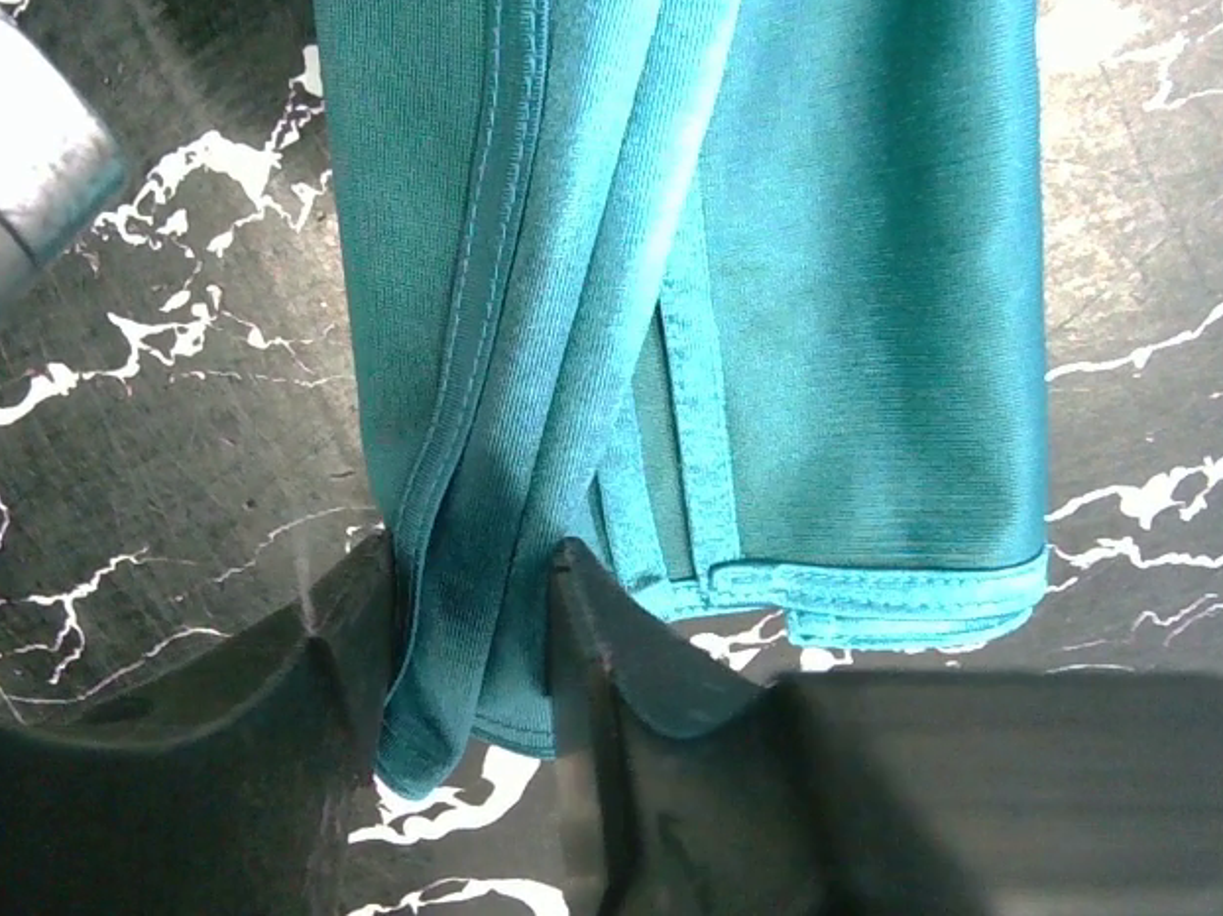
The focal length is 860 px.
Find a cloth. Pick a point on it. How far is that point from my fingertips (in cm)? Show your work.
Where the fingertips would meet: at (465, 554), depth ≈ 14.9 cm
Cloth: at (691, 170), depth ≈ 12.1 cm
Ahead = object depth - fingertip depth = 12.1 - 14.9 = -2.8 cm
Right of the fingertips ≈ 3.4 cm
Down from the fingertips ≈ -5.8 cm
Straight-line distance = √(ahead² + right² + down²) = √((-2.8)² + 3.4² + (-5.8)²) = 7.3 cm
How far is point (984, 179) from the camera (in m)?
0.127
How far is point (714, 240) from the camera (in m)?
0.144
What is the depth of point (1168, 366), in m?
0.150
